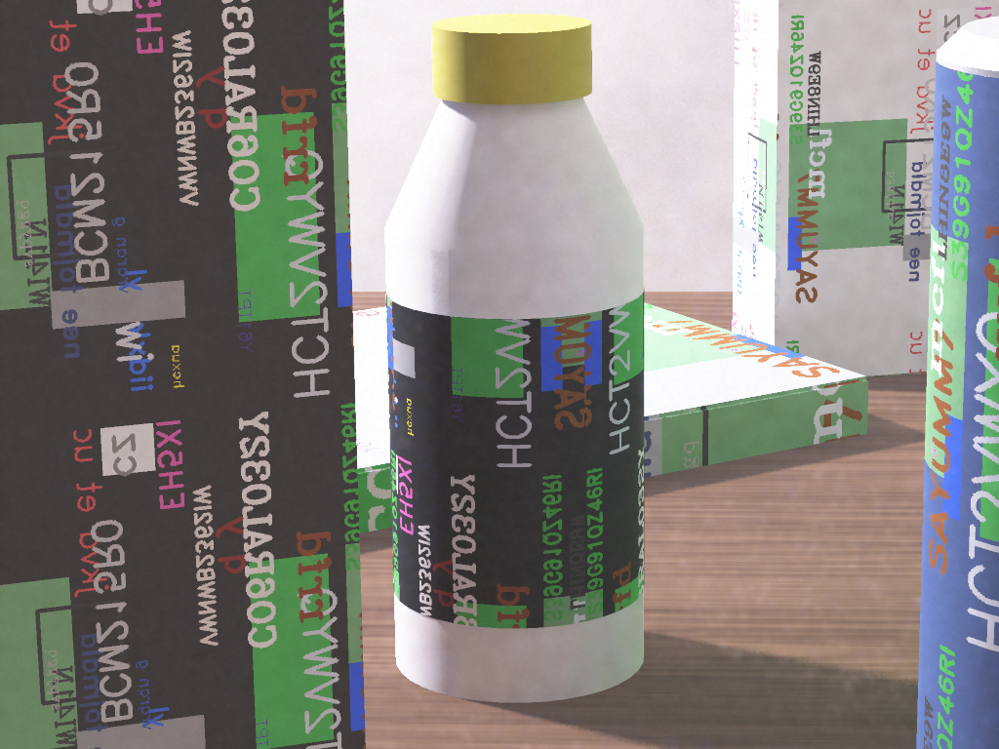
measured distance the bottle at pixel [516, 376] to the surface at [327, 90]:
14.8 cm.
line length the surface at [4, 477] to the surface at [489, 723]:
17.0 cm.
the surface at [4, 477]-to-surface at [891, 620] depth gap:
19.9 cm.
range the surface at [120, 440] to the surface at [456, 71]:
15.8 cm.
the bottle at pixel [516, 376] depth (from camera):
47.8 cm.
